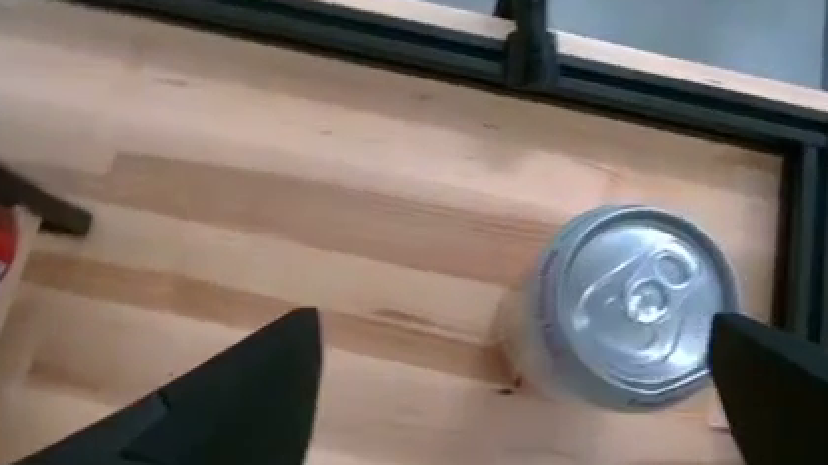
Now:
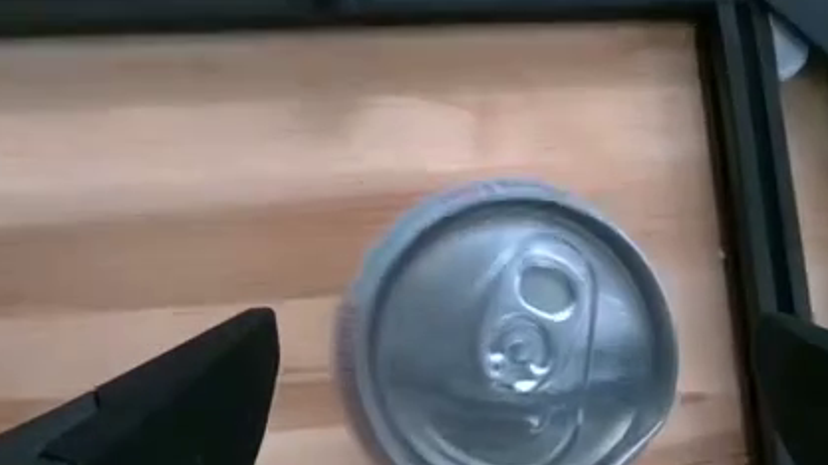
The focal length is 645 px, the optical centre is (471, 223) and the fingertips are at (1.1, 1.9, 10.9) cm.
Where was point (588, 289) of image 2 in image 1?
[695, 277]
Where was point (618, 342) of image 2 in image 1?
[705, 312]
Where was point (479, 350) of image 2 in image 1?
[625, 292]
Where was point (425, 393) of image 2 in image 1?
[589, 308]
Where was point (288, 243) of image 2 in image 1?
[456, 235]
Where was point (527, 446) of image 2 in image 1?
[641, 353]
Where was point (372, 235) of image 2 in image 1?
[515, 245]
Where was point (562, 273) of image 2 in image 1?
[684, 264]
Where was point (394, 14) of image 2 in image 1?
[569, 98]
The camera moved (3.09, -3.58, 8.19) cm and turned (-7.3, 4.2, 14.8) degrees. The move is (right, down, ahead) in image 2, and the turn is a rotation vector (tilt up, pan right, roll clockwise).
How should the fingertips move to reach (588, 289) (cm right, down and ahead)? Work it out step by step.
Match in image 1: (695, 277)
Lens distortion: small
Without the rotation = (695, 277) rotated by (7.3, -4.2, -14.8) degrees = (640, 143)
Shift in y = 143 - 289 = -146 px
Pixels from centre = 143 - 223 = -80 px
Depth = (focal length * move down - pixels from centre * move ahead) / shift = (645 * (-3.58) - (-80) * 8.19) / (-146) = (-2309.1 - (-655.2)) / (-146) = -1653.9 / (-146) = 11.3 cm
Right of the camera = (x - centre x) * depth / focal length = (588 - 471) * 11.3 / 645 = 2.0 cm
Down from the camera = (y - centre y) * depth / focal length = (289 - 223) * 11.3 / 645 = 1.2 cm
Offset = (right, down, depth) - fingertips = (2.0, 1.2, 11.3) - (1.1, 1.9, 10.9) = (0.9, -0.7, 0.4) cm
Between the fingers? maybe
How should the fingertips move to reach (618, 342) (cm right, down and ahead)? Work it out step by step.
Match in image 1: (705, 312)
Lens distortion: small
Without the rotation = (705, 312) rotated by (7.3, -4.2, -14.8) degrees = (657, 174)
Shift in y = 174 - 342 = -168 px
Pixels from centre = 174 - 223 = -49 px
Depth = (focal length * move down - pixels from centre * move ahead) / shift = (645 * (-3.58) - (-49) * 8.19) / (-168) = (-2309.1 - (-401.31)) / (-168) = -1907.79 / (-168) = 11.4 cm
Right of the camera = (x - centre x) * depth / focal length = (618 - 471) * 11.4 / 645 = 2.6 cm
Down from the camera = (y - centre y) * depth / focal length = (342 - 223) * 11.4 / 645 = 2.1 cm
Offset = (right, down, depth) - fingertips = (2.6, 2.1, 11.4) - (1.1, 1.9, 10.9) = (1.5, 0.2, 0.5) cm
Between the fingers? yes
